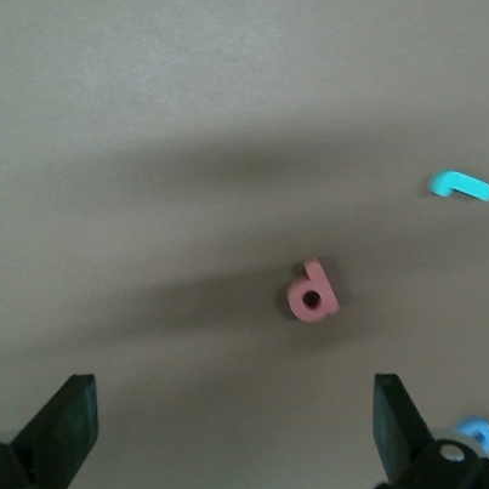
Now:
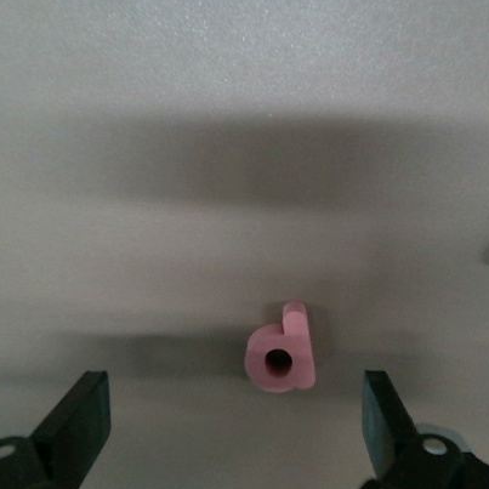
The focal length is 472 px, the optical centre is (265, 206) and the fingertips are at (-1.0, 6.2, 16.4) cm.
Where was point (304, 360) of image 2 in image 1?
[327, 294]
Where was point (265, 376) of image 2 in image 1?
[304, 311]
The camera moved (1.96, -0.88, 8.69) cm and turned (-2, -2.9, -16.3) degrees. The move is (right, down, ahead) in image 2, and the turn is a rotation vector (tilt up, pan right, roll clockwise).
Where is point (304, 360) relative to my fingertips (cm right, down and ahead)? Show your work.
Same point in image 1: (327, 294)
Lens distortion: small
Without the rotation = (327, 294) rotated by (2, 2.9, 16.3) degrees = (326, 295)
Shift in y = 295 - 360 = -65 px
Pixels from centre = 295 - 206 = 89 px
Depth = (focal length * move down - pixels from centre * move ahead) / shift = (472 * (-0.88) - 89 * 8.69) / (-65) = (-415.36 - 773.41) / (-65) = -1188.77 / (-65) = 18.3 cm
Right of the camera = (x - centre x) * depth / focal length = (304 - 265) * 18.3 / 472 = 1.5 cm
Down from the camera = (y - centre y) * depth / focal length = (360 - 206) * 18.3 / 472 = 6.0 cm
From the fingertips = (right, down, depth) - fingertips = (1.5, 6.0, 18.3) - (-1.0, 6.2, 16.4) = (2.5, -0.2, 1.9) cm
Is that point where the fingertips would close? no
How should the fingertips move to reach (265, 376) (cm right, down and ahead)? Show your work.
Same point in image 1: (304, 311)
Lens distortion: small
Without the rotation = (304, 311) rotated by (2, 2.9, 16.3) degrees = (299, 304)
Shift in y = 304 - 376 = -72 px
Pixels from centre = 304 - 206 = 98 px
Depth = (focal length * move down - pixels from centre * move ahead) / shift = (472 * (-0.88) - 98 * 8.69) / (-72) = (-415.36 - 851.62) / (-72) = -1266.98 / (-72) = 17.6 cm
Right of the camera = (x - centre x) * depth / focal length = (265 - 265) * 17.6 / 472 = 0.0 cm
Down from the camera = (y - centre y) * depth / focal length = (376 - 206) * 17.6 / 472 = 6.3 cm
From the fingertips = (right, down, depth) - fingertips = (0.0, 6.3, 17.6) - (-1.0, 6.2, 16.4) = (1.0, 0.1, 1.2) cm
Is that point where the fingertips would close? maybe
